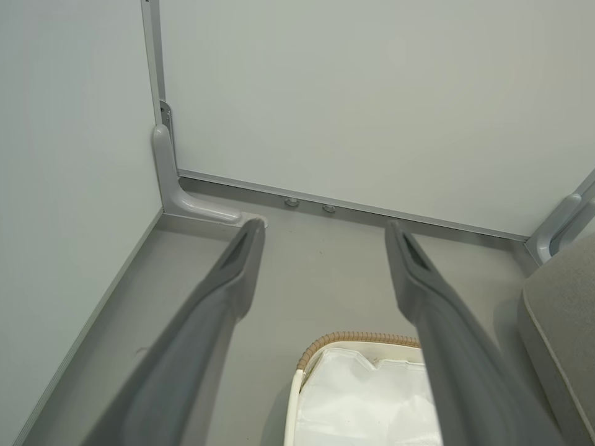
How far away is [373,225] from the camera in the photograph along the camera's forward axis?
0.824m

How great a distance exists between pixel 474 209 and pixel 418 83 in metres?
0.370

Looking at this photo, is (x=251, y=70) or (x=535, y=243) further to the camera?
(x=535, y=243)

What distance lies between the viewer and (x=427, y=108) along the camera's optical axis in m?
0.573

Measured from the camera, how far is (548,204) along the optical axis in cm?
70.2

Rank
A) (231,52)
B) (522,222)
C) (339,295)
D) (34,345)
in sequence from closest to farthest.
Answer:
1. (34,345)
2. (231,52)
3. (339,295)
4. (522,222)

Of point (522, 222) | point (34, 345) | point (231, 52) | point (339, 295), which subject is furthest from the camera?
point (522, 222)

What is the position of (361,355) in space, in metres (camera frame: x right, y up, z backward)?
(0.092, -0.187, -0.426)

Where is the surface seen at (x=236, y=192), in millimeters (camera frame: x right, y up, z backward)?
(-160, 83, -817)

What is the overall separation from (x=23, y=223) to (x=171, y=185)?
30.3 centimetres

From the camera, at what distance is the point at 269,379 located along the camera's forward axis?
497 mm

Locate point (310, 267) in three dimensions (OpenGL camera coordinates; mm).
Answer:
(32, -98, -676)

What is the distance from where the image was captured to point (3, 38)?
22.4cm

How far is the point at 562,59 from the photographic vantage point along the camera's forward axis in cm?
48.9

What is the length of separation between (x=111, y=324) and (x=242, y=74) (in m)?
0.497

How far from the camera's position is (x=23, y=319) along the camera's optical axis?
1.017 feet

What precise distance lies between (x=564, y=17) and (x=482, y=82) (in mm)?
154

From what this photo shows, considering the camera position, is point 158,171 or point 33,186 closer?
point 33,186

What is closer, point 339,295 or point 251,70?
point 251,70

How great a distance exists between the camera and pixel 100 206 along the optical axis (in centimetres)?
40.7

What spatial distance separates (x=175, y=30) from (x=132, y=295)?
474mm

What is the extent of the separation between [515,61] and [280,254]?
0.596m

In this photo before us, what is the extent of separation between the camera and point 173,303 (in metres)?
0.563
